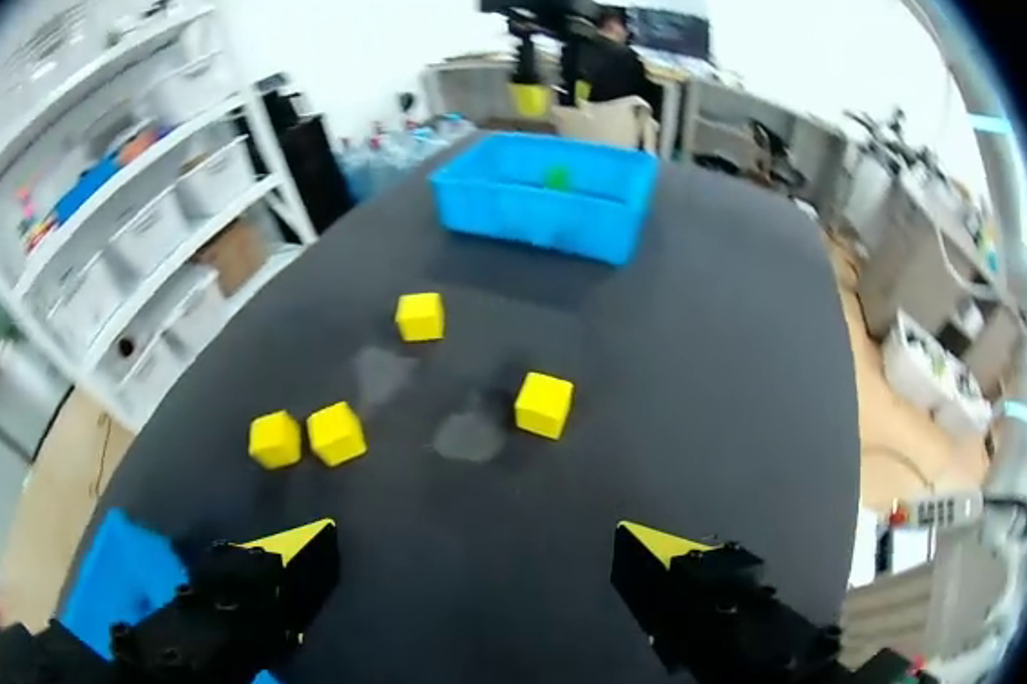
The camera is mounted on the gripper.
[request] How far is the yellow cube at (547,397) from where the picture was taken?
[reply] Maybe 25.3 cm.
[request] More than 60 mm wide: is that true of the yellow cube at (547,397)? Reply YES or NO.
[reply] NO
